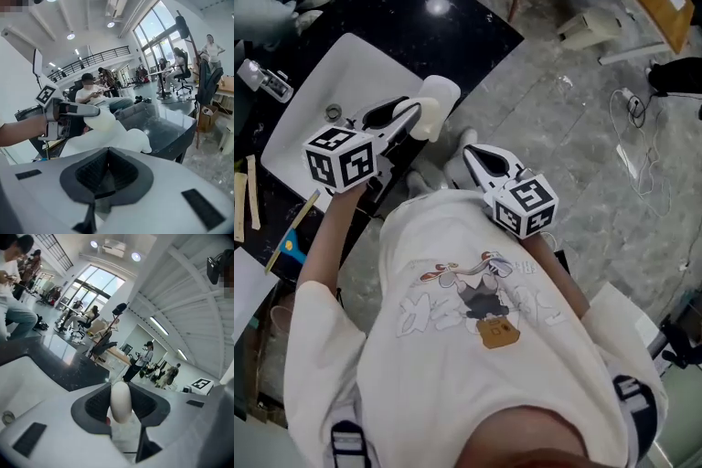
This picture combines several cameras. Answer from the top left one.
Taking depth into account, what's the distance between the soap at x=101, y=121 and pixel x=128, y=104? Tell me briefly.

That's roughly 1.09m.

What's the length of the vector from pixel x=177, y=137 to pixel x=142, y=128? Tell me briefly.

Around 0.17m, point to point.

Pixel x=142, y=128 — depth? Tell me briefly.

0.38m, roughly.

Need to know if pixel x=177, y=137 is further from the camera than the soap at x=101, y=121. Reply YES or NO.

YES

What's farther from the viewpoint: pixel x=49, y=59 or pixel x=141, y=99? Tell me briefly.

Pixel x=49, y=59, it's more distant.

Need depth of pixel x=120, y=101 from the camera. Tell me briefly.

The depth is 1.21m.

Can you tell me whether pixel x=128, y=104 or pixel x=120, y=42 is closer to the camera? Tell me briefly.

Pixel x=128, y=104, it seems.

